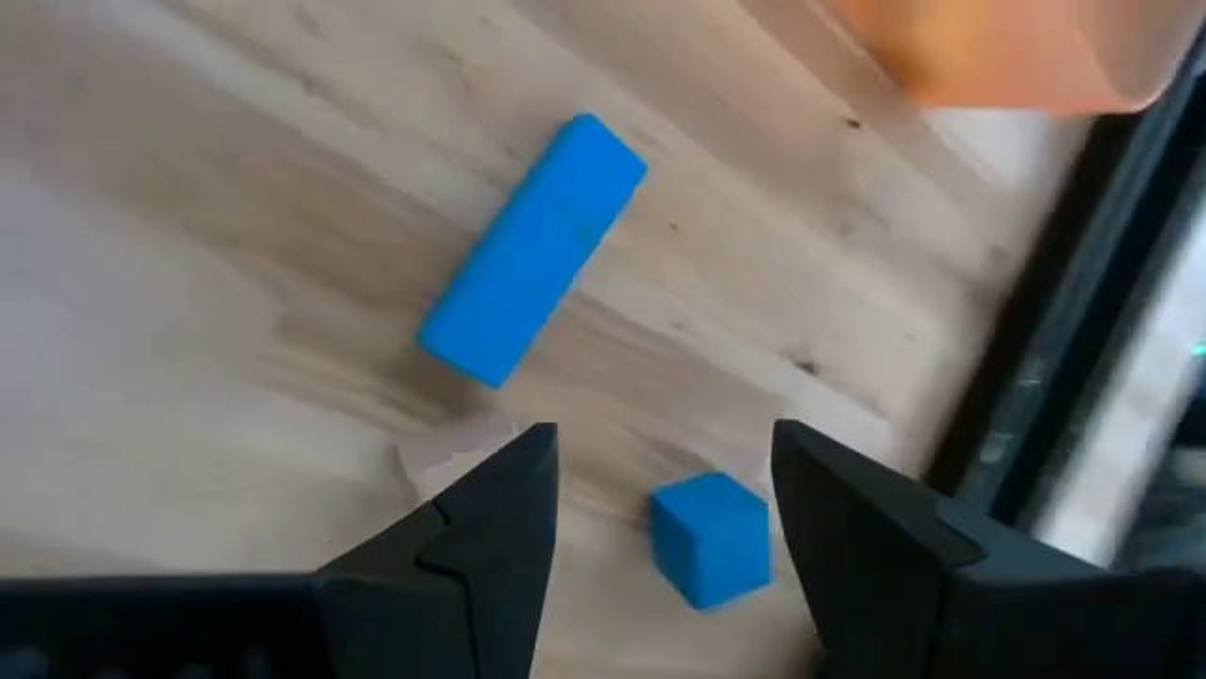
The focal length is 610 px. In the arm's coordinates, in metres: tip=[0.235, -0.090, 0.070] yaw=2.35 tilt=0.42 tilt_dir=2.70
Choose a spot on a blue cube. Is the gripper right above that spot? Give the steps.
Blue cube: pixel (711, 540)
Going straight down, the gripper lands at: (539, 343)
Offset right in the image ≈ 0.045 m
Offset up in the image ≈ -0.060 m
Image right, in the arm's axes = (cos(yaw), sin(yaw)) = (cos(2.35), sin(2.35)) = (-0.703, 0.711)
Image up, in the arm's axes = (-sin(yaw), cos(yaw)) = (-0.711, -0.703)
Move = offset right · image right + offset up · image up = 0.045 · (-0.703, 0.711) + (-0.060) · (-0.711, -0.703) = (0.011, 0.074) m
New position = tip + move = (0.235, -0.090) + (0.011, 0.074) = (0.246, -0.016) m
Length of the move = √(0.011² + 0.074²) = 0.075 m
Lined up (within 0.02 m)? 0.075 ≥ 0.02, so no
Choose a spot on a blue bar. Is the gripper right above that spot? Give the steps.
Blue bar: pixel (534, 246)
Going straight down, the gripper lands at: (539, 343)
Offset right in the image ≈ -0.006 m
Offset up in the image ≈ 0.031 m
Image right, in the arm's axes = (cos(yaw), sin(yaw)) = (cos(2.35), sin(2.35)) = (-0.703, 0.711)
Image up, in the arm's axes = (-sin(yaw), cos(yaw)) = (-0.711, -0.703)
Move = offset right · image right + offset up · image up = -0.006 · (-0.703, 0.711) + 0.031 · (-0.711, -0.703) = (-0.018, -0.026) m
New position = tip + move = (0.235, -0.090) + (-0.018, -0.026) = (0.217, -0.116) m
Length of the move = √((-0.018)² + (-0.026)²) = 0.032 m
Lined up (within 0.02 m)? 0.032 ≥ 0.02, so no
